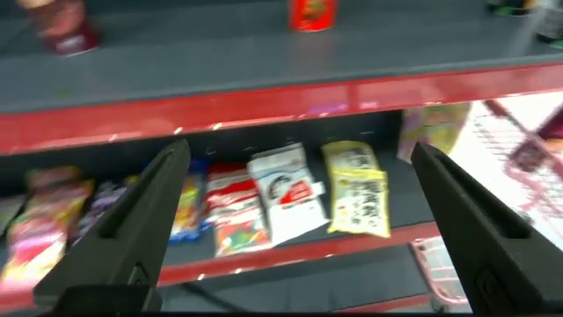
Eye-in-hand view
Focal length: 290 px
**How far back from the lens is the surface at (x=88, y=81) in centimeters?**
34.6 cm

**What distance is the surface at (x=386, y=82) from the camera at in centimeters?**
34.6 cm

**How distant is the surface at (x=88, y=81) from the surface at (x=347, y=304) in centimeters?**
89.0 cm

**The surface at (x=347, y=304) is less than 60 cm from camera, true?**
no

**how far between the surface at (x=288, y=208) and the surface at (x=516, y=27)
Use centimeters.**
50.7 cm

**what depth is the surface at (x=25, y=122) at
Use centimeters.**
31.1 cm

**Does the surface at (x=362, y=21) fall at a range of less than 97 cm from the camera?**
yes

